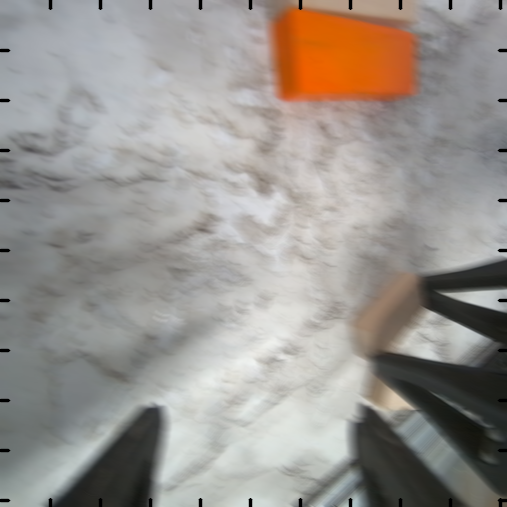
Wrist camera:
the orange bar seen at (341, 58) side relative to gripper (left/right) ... right
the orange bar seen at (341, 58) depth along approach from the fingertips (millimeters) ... 89
